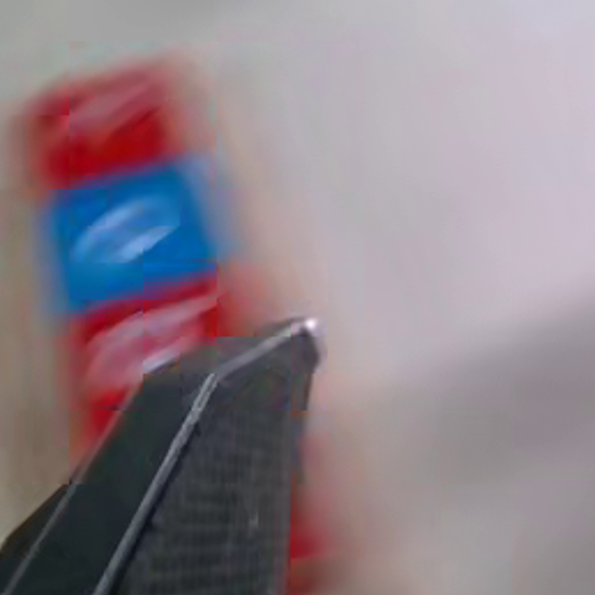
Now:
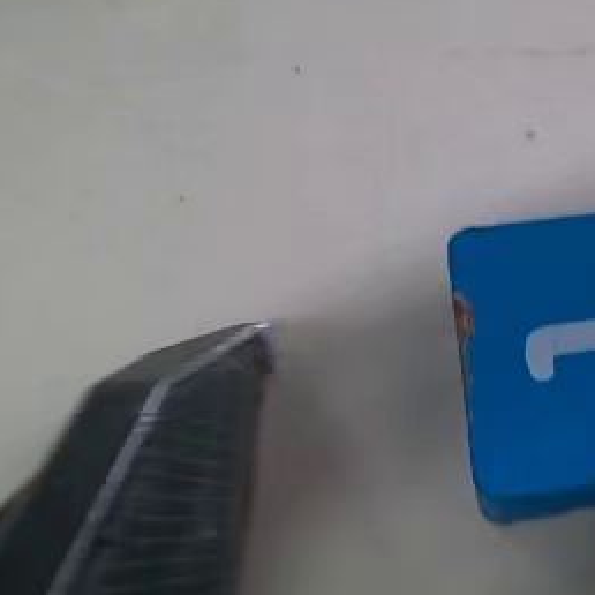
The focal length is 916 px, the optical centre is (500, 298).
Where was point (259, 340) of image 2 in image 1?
on the gripper
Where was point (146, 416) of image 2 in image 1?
on the gripper
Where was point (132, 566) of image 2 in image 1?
on the gripper
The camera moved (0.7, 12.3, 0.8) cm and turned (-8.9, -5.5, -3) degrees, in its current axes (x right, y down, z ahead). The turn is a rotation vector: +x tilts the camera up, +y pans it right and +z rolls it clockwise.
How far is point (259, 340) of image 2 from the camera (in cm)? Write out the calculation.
In image 1: it moves with the camera, so can't triangulate
Estimated depth: about 10.3 cm
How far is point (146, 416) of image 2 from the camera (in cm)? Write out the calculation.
In image 1: it moves with the camera, so can't triangulate
Estimated depth: about 7.0 cm
